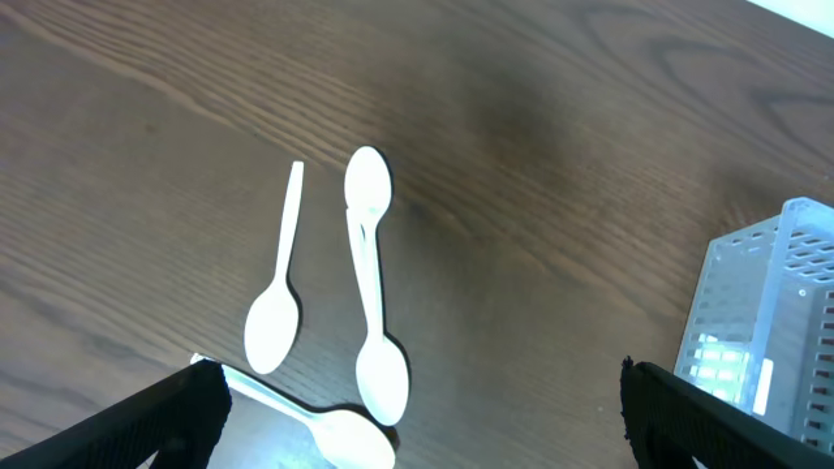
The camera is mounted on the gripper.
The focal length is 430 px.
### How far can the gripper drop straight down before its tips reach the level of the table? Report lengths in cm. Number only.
24.2

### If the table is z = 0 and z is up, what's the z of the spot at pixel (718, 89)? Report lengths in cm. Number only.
0.0

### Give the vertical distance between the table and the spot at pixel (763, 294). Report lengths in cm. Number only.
7.8

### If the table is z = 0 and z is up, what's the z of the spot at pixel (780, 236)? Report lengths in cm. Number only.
8.1

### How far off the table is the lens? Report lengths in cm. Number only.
34.2

